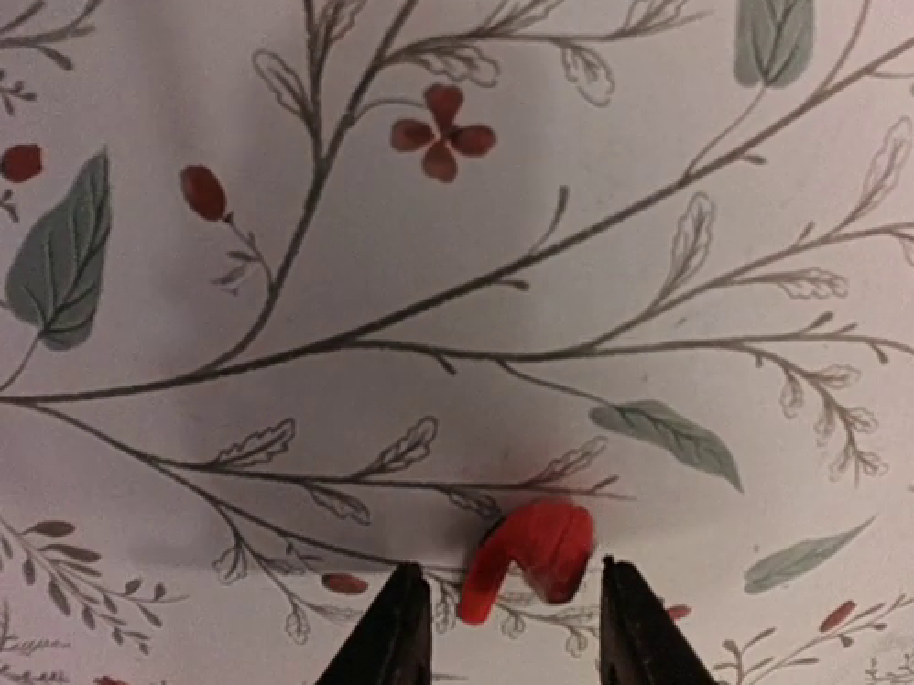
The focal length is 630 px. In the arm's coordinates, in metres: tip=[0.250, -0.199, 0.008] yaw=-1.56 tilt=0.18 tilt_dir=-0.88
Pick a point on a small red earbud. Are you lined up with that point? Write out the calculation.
Small red earbud: pixel (546, 535)
Spot straight below the gripper: (512, 568)
Error right in the picture ≈ 0.005 m
Error up in the picture ≈ 0.010 m
Picture right, in the arm's axes = (cos(yaw), sin(yaw)) = (cos(-1.56), sin(-1.56)) = (0.011, -1.000)
Picture up, in the arm's axes = (-sin(yaw), cos(yaw)) = (1.000, 0.011)
Move = error right × picture right + error up × picture up = 0.005 × (0.011, -1.000) + 0.010 × (1.000, 0.011) = (0.010, -0.005) m
Target = tip + move = (0.250, -0.199) + (0.010, -0.005) = (0.260, -0.204) m
Distance to move = √(0.010² + (-0.005)²) = 0.011 m
Lined up (within 0.02 m)? 0.011 < 0.02, so yes
